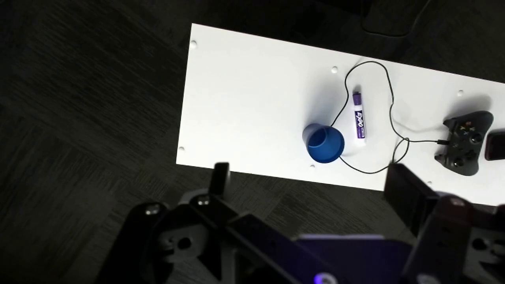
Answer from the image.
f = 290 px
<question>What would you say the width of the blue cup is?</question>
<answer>Looks like 81 millimetres.</answer>
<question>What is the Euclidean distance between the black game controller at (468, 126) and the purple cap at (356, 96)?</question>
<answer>Close to 256 millimetres.</answer>
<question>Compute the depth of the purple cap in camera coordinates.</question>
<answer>About 629 millimetres.</answer>
